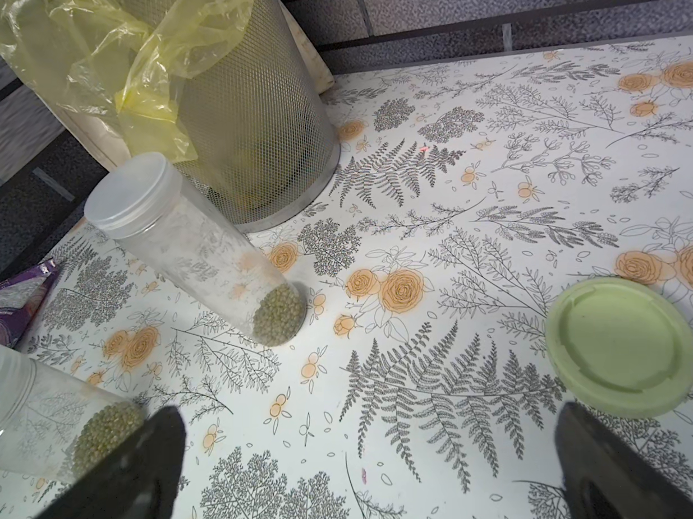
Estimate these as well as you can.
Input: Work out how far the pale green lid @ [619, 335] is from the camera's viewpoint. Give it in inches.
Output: Around 9.5 inches.
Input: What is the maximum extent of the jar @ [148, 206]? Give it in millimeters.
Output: Best guess, 185 millimeters.
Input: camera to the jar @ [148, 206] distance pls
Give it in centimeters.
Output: The depth is 21.7 centimeters.
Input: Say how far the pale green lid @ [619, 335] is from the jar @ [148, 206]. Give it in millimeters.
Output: About 299 millimeters.
